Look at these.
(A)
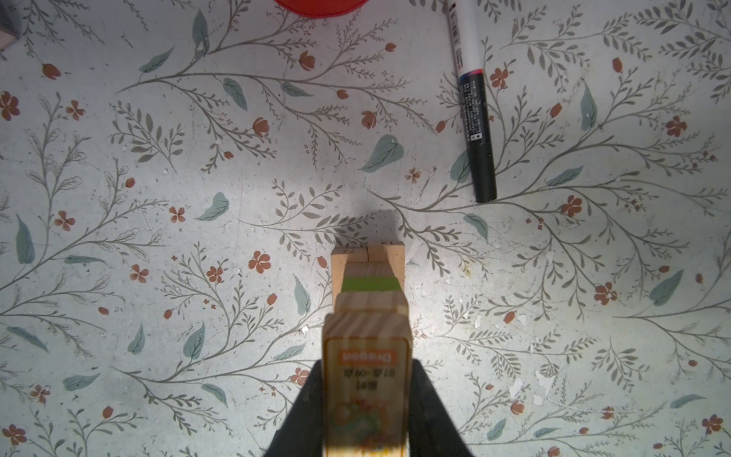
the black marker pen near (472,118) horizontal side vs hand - Right.
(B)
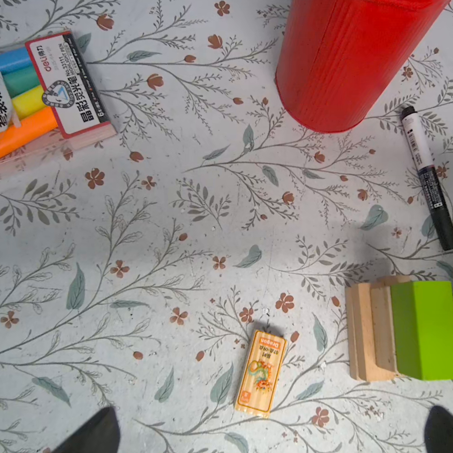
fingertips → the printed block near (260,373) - 16.6 centimeters.
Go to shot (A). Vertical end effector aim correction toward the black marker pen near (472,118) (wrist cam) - Up.
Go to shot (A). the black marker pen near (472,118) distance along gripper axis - 12.4 centimeters.
